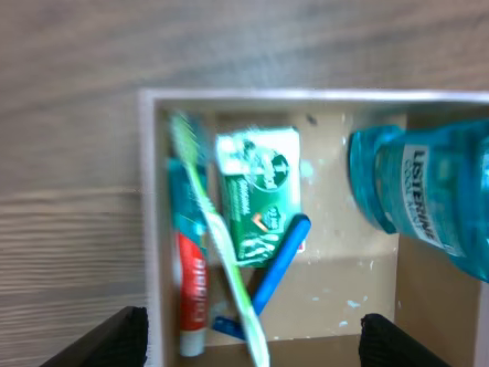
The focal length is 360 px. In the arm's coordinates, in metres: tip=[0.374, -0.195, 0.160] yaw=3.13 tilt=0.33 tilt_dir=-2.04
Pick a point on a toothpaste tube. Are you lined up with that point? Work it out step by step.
Toothpaste tube: at (188, 217)
Where the gripper would land: (218, 219)
Gap right in the picture ≈ -0.019 m
Gap up in the picture ≈ 0.000 m
Picture right, in the arm's axes = (cos(yaw), sin(yaw)) = (cos(3.13), sin(3.13)) = (-1.000, 0.012)
Picture up, in the arm's axes = (-sin(yaw), cos(yaw)) = (-0.012, -1.000)
Move = gap right · picture right + gap up · picture up = -0.019 · (-1.000, 0.012) + 0.000 · (-0.012, -1.000) = (0.019, 0.000) m
Target = tip + move = (0.374, -0.195) + (0.019, 0.000) = (0.393, -0.195) m
Distance to move = √(0.019² + 0.000²) = 0.019 m
Lined up (within 0.02 m)? 0.019 < 0.02, so yes
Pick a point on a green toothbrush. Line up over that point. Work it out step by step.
Green toothbrush: at (185, 142)
Where the gripper would land: (218, 219)
Gap right in the picture ≈ -0.020 m
Gap up in the picture ≈ 0.047 m
Picture right, in the arm's axes = (cos(yaw), sin(yaw)) = (cos(3.13), sin(3.13)) = (-1.000, 0.012)
Picture up, in the arm's axes = (-sin(yaw), cos(yaw)) = (-0.012, -1.000)
Move = gap right · picture right + gap up · picture up = -0.020 · (-1.000, 0.012) + 0.047 · (-0.012, -1.000) = (0.019, -0.047) m
Target = tip + move = (0.374, -0.195) + (0.019, -0.047) = (0.393, -0.242) m
Distance to move = √(0.019² + (-0.047)²) = 0.051 m
Lined up before moving (within 0.02 m)? 0.051 ≥ 0.02, so no
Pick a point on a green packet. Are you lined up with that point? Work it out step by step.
Green packet: at (256, 150)
Where the gripper would land: (218, 219)
Gap right in the picture ≈ 0.024 m
Gap up in the picture ≈ 0.042 m
Picture right, in the arm's axes = (cos(yaw), sin(yaw)) = (cos(3.13), sin(3.13)) = (-1.000, 0.012)
Picture up, in the arm's axes = (-sin(yaw), cos(yaw)) = (-0.012, -1.000)
Move = gap right · picture right + gap up · picture up = 0.024 · (-1.000, 0.012) + 0.042 · (-0.012, -1.000) = (-0.025, -0.042) m
Target = tip + move = (0.374, -0.195) + (-0.025, -0.042) = (0.349, -0.237) m
Distance to move = √((-0.025)² + (-0.042)²) = 0.049 m
Lined up (within 0.02 m)? 0.049 ≥ 0.02, so no
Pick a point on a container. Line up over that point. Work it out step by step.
Container: at (364, 271)
Where the gripper would land: (218, 219)
Gap right in the picture ≈ 0.118 m
Gap up in the picture ≈ -0.052 m
Picture right, in the arm's axes = (cos(yaw), sin(yaw)) = (cos(3.13), sin(3.13)) = (-1.000, 0.012)
Picture up, in the arm's axes = (-sin(yaw), cos(yaw)) = (-0.012, -1.000)
Move = gap right · picture right + gap up · picture up = 0.118 · (-1.000, 0.012) + (-0.052) · (-0.012, -1.000) = (-0.117, 0.053) m
Target = tip + move = (0.374, -0.195) + (-0.117, 0.053) = (0.257, -0.142) m
Distance to move = √((-0.117)² + 0.053²) = 0.128 m
Lined up before moving (within 0.02 m)? 0.128 ≥ 0.02, so no
